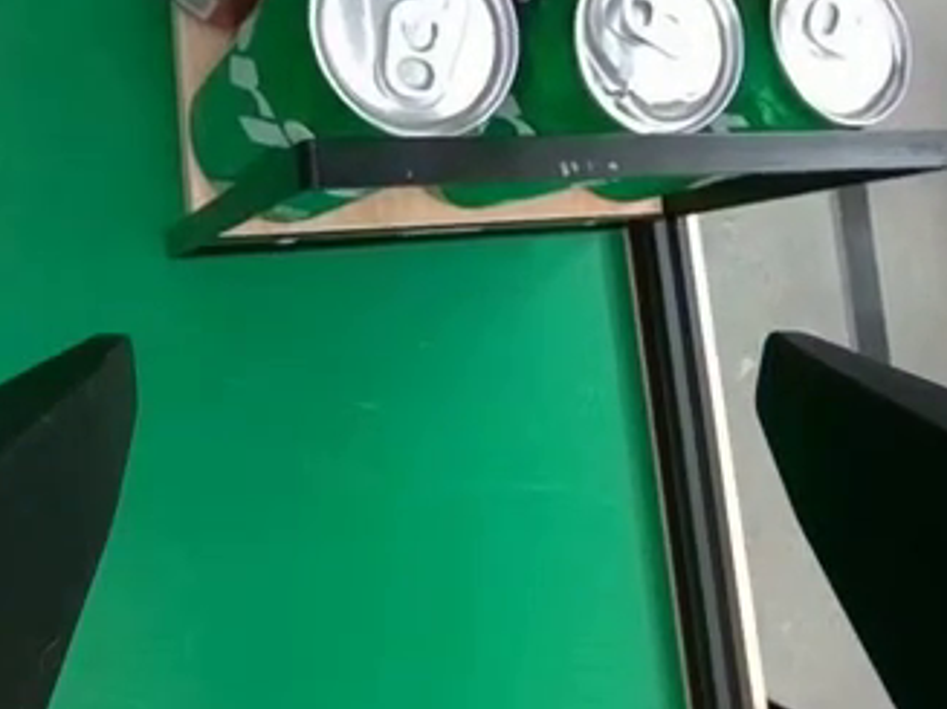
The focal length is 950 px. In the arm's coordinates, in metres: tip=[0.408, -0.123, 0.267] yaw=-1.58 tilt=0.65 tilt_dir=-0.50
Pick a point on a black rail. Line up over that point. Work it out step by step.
Black rail: at (618, 163)
Going straight down, the gripper lands at: (168, 404)
Gap right in the image ≈ 0.080 m
Gap up in the image ≈ 0.057 m
Image right, in the arm's axes = (cos(yaw), sin(yaw)) = (cos(-1.58), sin(-1.58)) = (-0.009, -1.000)
Image up, in the arm's axes = (-sin(yaw), cos(yaw)) = (1.000, -0.009)
Move = gap right · image right + gap up · image up = 0.080 · (-0.009, -1.000) + 0.057 · (1.000, -0.009) = (0.056, -0.081) m
Goal = tip + move = (0.408, -0.123) + (0.056, -0.081) = (0.464, -0.204) m
Length of the move = √(0.056² + (-0.081)²) = 0.098 m
Lined up before moving (within 0.02 m)? 0.098 ≥ 0.02, so no
